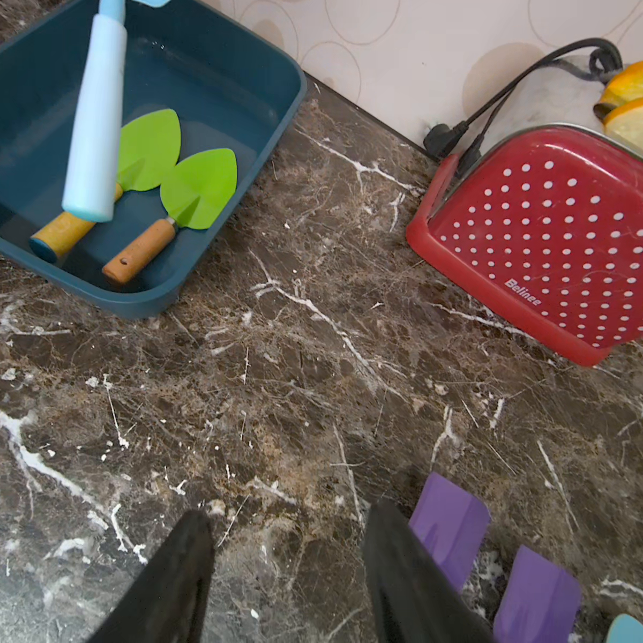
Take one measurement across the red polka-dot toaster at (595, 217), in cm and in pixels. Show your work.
Actual size: about 20.5 cm
Edge pixels: (533, 337), (632, 148)
Size in pixels = sqrt((632 - 533)^2 + (337 - 148)^2) = 213 px
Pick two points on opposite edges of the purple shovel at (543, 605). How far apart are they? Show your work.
Actual size: about 6.8 cm
Edge pixels: (505, 592), (575, 616)
Size in pixels = sqrt((575 - 505)^2 + (616 - 592)^2) = 74 px
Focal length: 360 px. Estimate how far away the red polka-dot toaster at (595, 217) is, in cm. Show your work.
Distance from the camera = focal length * actual size / size in pixels = 360 * 20.5 / 213 = 34.6 cm
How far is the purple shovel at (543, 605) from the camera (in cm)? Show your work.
Distance from the camera = focal length * actual size / size in pixels = 360 * 6.8 / 74 = 33.1 cm
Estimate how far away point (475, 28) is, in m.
0.451
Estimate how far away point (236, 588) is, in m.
0.283
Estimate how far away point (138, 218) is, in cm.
37.3
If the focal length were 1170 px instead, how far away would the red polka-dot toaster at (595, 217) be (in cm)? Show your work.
Distance from the camera = focal length * actual size / size in pixels = 1170 * 20.5 / 213 = 112.6 cm
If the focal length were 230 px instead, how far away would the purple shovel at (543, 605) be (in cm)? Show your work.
Distance from the camera = focal length * actual size / size in pixels = 230 * 6.8 / 74 = 21.1 cm
